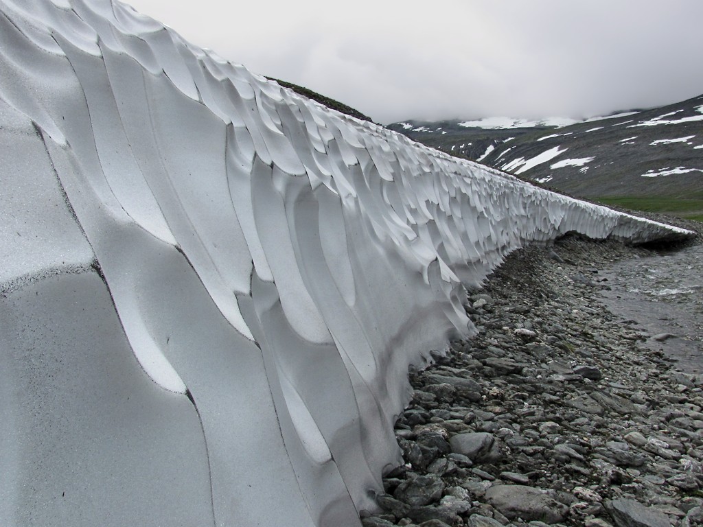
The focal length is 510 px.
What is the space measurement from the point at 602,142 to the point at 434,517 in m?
70.0

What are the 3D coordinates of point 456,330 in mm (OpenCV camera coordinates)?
(742, 474, 3592)

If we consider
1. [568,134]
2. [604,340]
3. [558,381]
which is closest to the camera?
[558,381]

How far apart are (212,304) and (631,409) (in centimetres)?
282

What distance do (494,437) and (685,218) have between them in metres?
26.8

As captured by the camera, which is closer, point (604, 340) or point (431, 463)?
point (431, 463)

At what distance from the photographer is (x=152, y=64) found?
2.17 meters

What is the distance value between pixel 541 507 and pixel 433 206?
351 centimetres

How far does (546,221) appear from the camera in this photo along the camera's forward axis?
1059 centimetres

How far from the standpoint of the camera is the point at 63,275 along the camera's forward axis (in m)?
1.14

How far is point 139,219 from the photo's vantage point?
150 centimetres

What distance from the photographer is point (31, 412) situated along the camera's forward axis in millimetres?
1021

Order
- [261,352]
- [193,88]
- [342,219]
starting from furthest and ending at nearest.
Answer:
[342,219]
[193,88]
[261,352]

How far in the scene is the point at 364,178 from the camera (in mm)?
3754

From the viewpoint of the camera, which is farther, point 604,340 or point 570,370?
point 604,340

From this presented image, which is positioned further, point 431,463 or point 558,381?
point 558,381

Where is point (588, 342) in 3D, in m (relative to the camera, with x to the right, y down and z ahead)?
(2.13, 0.71, 4.57)

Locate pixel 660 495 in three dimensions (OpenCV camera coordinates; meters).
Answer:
(1.33, 1.00, 2.18)

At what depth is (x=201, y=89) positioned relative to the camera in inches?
97.4

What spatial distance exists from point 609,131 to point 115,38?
74.9m

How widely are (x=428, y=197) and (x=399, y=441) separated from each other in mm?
3256

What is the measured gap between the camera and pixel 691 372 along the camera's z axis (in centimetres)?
420

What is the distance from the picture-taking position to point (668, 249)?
15062mm
